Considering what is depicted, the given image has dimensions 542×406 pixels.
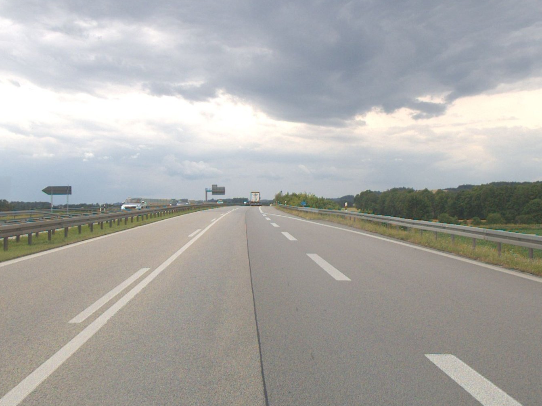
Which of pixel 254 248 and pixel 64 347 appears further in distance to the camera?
pixel 254 248

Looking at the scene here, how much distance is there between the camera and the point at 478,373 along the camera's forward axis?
5.82m

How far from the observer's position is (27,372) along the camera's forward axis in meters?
5.62

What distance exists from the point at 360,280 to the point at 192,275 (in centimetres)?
326

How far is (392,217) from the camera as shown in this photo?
29988mm

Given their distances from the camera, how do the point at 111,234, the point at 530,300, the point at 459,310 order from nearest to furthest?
the point at 459,310, the point at 530,300, the point at 111,234

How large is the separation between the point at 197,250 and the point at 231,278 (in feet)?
22.6

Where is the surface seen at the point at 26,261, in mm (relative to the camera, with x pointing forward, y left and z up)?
(15224, 5762, -1303)

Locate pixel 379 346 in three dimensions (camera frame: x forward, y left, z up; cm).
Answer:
(686, -113, -143)

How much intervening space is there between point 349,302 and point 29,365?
16.9ft

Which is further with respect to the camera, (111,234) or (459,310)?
(111,234)

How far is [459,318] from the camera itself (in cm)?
853

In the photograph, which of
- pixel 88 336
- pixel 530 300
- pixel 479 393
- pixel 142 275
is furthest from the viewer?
pixel 142 275

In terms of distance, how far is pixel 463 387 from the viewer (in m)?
5.46

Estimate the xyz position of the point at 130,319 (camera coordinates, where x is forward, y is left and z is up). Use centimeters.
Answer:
(813, 176, -140)

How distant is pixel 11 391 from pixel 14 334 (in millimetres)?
2183

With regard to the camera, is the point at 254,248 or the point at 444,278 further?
the point at 254,248

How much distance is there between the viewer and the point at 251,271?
44.7 feet

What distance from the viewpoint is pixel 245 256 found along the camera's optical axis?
676 inches

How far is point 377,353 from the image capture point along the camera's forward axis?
656cm

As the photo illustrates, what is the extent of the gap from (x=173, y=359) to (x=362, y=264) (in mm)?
9791

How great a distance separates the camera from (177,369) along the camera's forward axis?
580 centimetres

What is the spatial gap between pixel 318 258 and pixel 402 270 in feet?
9.76
